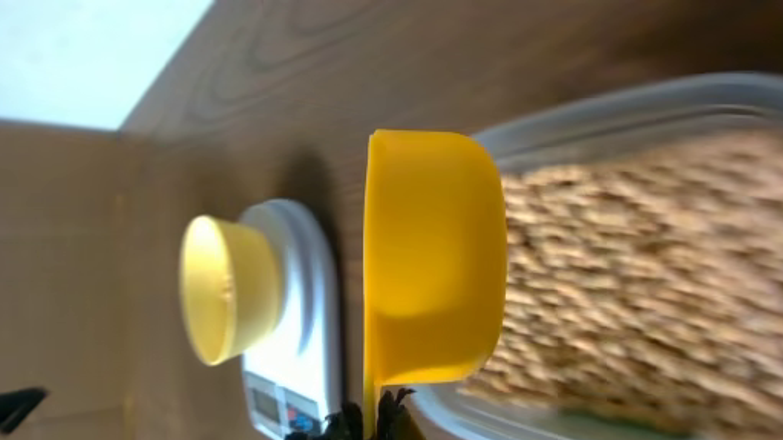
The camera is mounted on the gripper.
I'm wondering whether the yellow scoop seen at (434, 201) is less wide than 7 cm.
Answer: Yes.
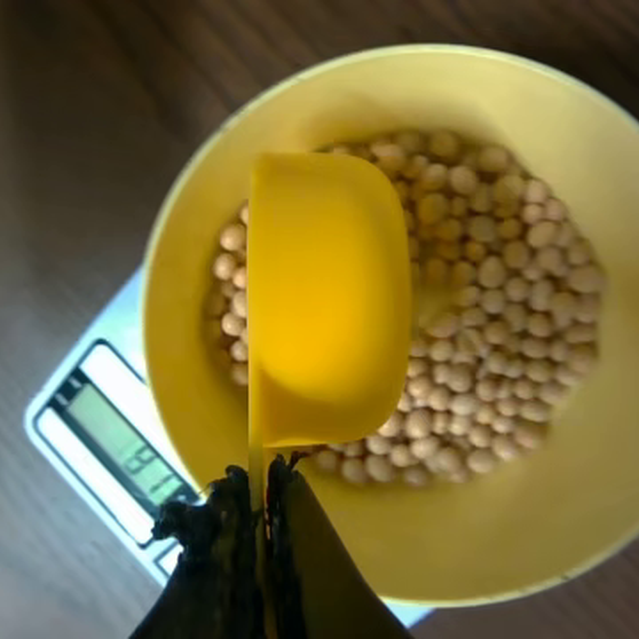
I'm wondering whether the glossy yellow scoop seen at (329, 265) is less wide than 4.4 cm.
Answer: Yes.
